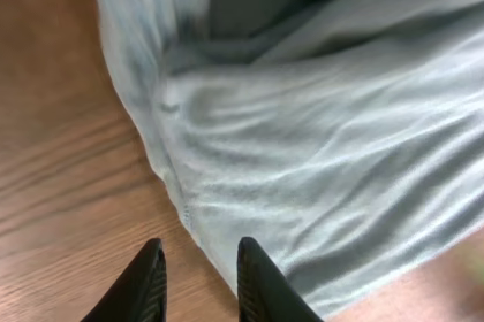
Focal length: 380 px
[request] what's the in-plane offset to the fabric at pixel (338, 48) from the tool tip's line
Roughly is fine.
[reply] 4 cm to the right, then 4 cm up
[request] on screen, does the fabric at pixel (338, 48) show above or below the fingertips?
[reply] above
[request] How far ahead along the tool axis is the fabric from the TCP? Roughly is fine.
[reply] 4 cm
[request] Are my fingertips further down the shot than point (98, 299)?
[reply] no
